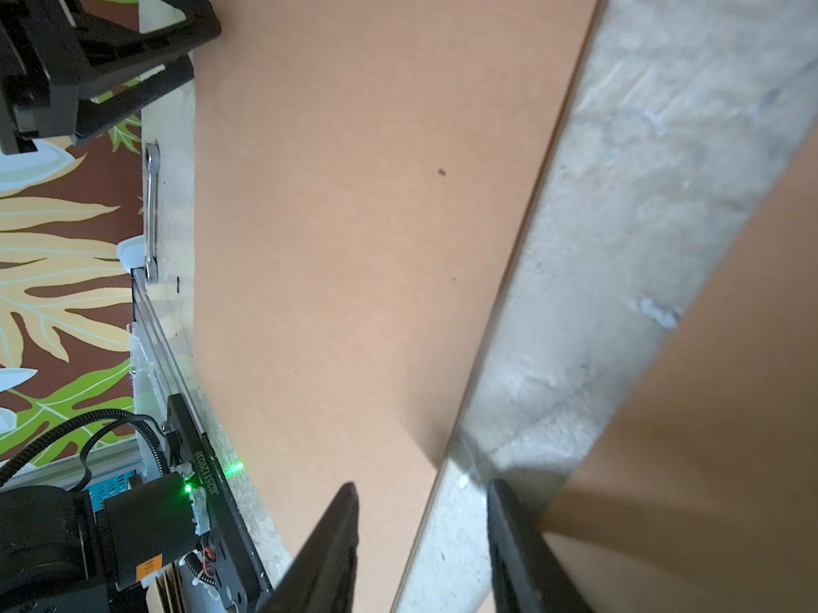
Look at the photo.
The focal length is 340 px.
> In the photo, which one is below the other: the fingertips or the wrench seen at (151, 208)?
the fingertips
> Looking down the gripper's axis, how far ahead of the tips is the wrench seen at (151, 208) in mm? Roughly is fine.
271 millimetres
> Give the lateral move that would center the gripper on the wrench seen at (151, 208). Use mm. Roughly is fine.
left by 263 millimetres
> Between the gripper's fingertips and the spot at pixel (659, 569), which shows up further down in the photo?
the spot at pixel (659, 569)
